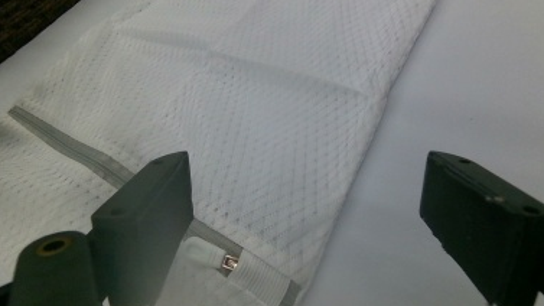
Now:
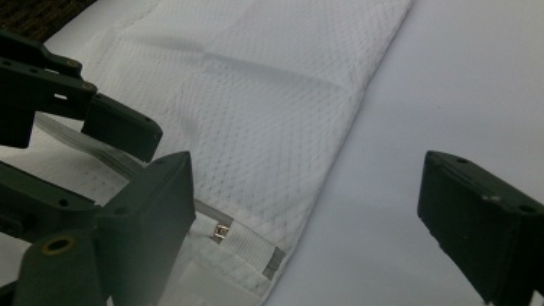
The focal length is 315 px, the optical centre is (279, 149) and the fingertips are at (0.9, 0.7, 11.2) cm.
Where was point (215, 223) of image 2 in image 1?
[223, 252]
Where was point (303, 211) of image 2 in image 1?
[321, 237]
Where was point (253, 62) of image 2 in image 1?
[262, 63]
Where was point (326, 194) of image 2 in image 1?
[347, 217]
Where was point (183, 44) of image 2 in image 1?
[186, 40]
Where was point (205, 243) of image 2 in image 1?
[211, 275]
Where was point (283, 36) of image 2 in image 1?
[295, 34]
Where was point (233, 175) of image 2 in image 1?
[241, 193]
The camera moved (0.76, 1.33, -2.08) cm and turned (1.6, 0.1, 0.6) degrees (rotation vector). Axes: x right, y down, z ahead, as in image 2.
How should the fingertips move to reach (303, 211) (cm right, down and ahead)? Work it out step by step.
Same point in image 1: (321, 237)
Lens distortion: small
Corrected for the turn = (321, 237) rotated by (-1.6, -0.1, -0.6) degrees = (322, 246)
Disparity in y = 246 - 211 = 35 px
Pixels from centre = 246 - 149 = 97 px
Depth = (focal length * move down - pixels from centre * move ahead) / disparity = (315 * 1.33 - 97 * (-2.08)) / 35 = (418.95 - (-201.76)) / 35 = 620.71 / 35 = 17.7 cm
Right of the camera = (x - centre x) * depth / focal length = (303 - 279) * 17.7 / 315 = 1.3 cm
Down from the camera = (y - centre y) * depth / focal length = (211 - 149) * 17.7 / 315 = 3.5 cm
Offset = (right, down, depth) - fingertips = (1.3, 3.5, 17.7) - (0.9, 0.7, 11.2) = (0.4, 2.8, 6.5) cm
Is that point where the fingertips would close? no
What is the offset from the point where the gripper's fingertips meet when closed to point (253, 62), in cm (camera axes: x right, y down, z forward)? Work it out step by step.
Same point in image 1: (262, 63)
Lens distortion: small, but the parallax is too slight for a reliable depth
Estimated depth ≈ 26.4 cm
Right of the camera = (x - centre x) * depth / focal length = (253 - 279) * 26.4 / 315 = -2.2 cm
Down from the camera = (y - centre y) * depth / focal length = (62 - 149) * 26.4 / 315 = -7.3 cm
Offset = (right, down, depth) - fingertips = (-2.2, -7.3, 26.4) - (0.9, 0.7, 11.2) = (-3.1, -8.0, 15.2) cm
Is that point where the fingertips would close? no
